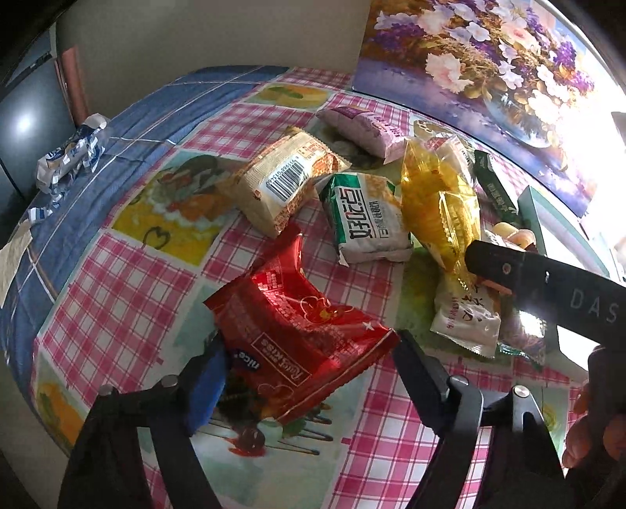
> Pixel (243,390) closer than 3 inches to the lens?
No.
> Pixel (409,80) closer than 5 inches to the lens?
No.
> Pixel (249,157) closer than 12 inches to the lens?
Yes.
